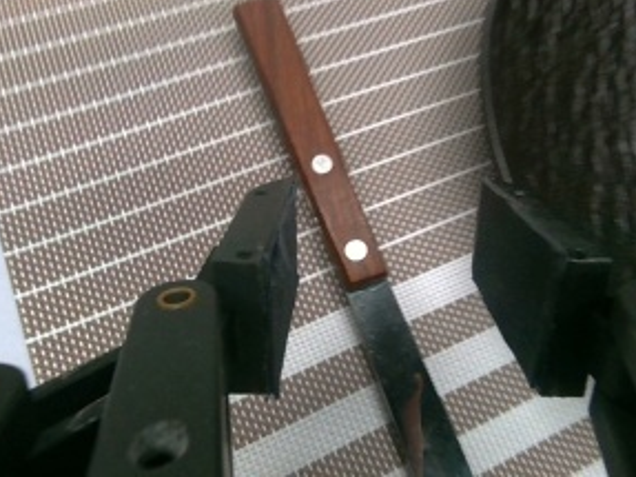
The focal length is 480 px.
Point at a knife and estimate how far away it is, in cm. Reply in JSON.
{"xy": [428, 447], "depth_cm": 13.1}
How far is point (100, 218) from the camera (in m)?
0.14
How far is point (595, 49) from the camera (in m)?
0.16
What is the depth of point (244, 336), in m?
0.08
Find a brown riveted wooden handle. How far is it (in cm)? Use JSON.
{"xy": [264, 29], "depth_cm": 15.2}
